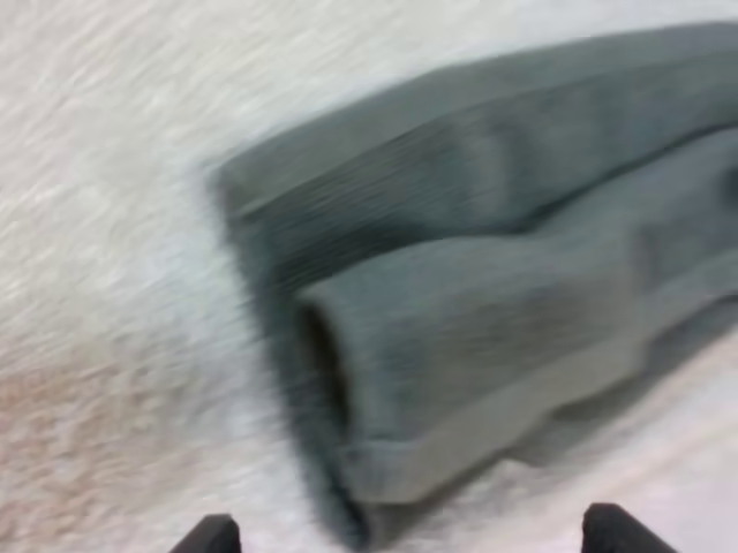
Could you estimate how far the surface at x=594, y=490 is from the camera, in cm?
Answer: 26.0 centimeters
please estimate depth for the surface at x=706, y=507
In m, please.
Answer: 0.306 meters
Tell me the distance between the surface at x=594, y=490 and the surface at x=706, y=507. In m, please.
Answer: 0.080 meters
